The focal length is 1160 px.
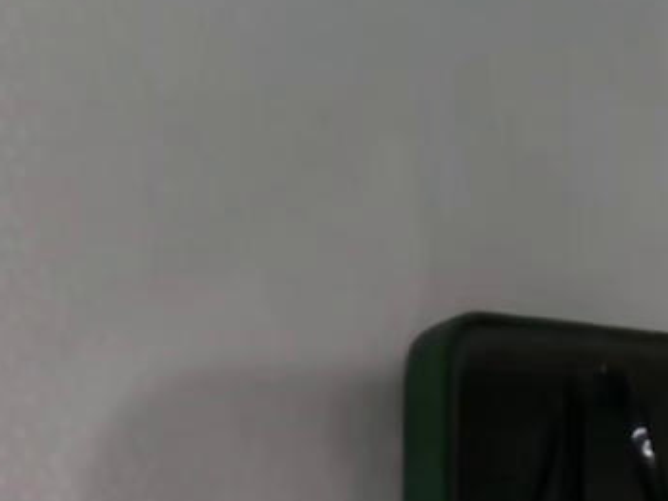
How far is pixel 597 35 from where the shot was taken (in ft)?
0.72

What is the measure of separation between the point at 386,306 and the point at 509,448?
2.9 centimetres

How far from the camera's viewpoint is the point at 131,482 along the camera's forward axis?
16.3cm

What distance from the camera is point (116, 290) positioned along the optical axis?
167 millimetres

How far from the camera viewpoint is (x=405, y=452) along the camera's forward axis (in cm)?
18.1

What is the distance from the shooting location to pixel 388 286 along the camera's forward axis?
0.19 metres

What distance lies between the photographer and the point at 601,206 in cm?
21.1

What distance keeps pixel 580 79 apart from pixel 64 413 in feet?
0.37

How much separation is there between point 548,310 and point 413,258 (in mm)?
28

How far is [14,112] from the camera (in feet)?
0.54

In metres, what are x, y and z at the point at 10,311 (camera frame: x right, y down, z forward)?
(-0.043, 0.008, 0.160)

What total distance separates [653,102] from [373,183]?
6.8 cm

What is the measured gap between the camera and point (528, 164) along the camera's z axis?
20.5 centimetres

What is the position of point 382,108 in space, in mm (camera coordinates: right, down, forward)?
(8, -24, 194)

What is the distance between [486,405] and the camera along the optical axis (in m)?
0.18

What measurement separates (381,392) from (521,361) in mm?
23

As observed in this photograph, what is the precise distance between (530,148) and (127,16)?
75 mm

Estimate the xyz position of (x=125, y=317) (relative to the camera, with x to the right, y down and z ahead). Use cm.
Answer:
(-2.9, 0.9, 16.7)
